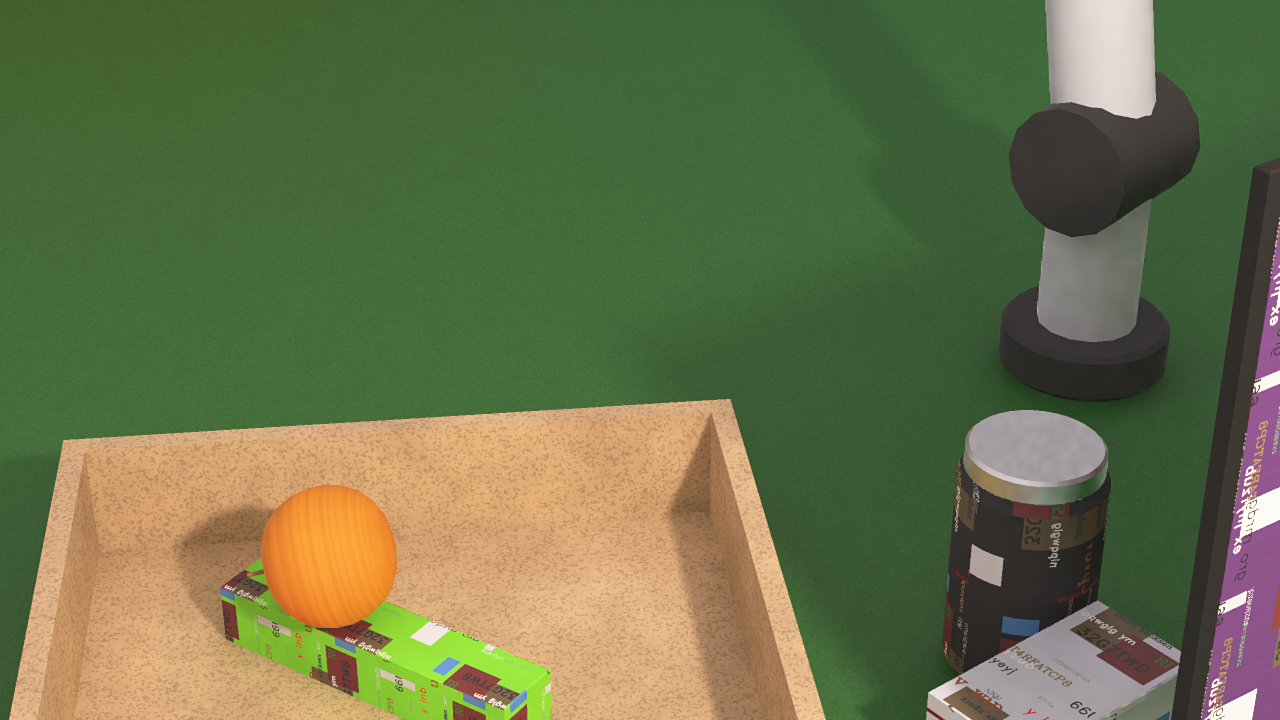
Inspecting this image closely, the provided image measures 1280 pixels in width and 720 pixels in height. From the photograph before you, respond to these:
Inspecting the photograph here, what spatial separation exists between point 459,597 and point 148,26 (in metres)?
0.976

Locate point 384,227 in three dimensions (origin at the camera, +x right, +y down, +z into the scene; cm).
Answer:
(-19.8, -10.3, 174.6)

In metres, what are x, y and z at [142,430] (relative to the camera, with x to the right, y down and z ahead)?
(-0.329, 0.047, 1.488)

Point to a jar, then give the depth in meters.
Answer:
(1023, 531), 1.183 meters

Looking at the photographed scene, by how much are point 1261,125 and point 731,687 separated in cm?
90.3

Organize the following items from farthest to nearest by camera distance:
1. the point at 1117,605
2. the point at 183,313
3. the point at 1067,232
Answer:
the point at 183,313, the point at 1067,232, the point at 1117,605

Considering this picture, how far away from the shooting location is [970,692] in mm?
1141

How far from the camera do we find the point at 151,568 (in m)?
1.346

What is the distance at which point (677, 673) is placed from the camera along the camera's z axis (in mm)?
1258

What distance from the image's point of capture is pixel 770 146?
1876mm

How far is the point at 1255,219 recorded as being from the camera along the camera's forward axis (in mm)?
821

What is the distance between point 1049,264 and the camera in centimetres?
151.5

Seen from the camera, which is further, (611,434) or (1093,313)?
(1093,313)

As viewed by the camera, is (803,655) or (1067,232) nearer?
(803,655)

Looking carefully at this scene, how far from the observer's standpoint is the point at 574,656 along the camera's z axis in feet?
4.172

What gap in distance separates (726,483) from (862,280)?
0.395m

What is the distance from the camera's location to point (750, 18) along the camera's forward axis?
2127 mm

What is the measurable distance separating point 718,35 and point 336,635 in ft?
3.292
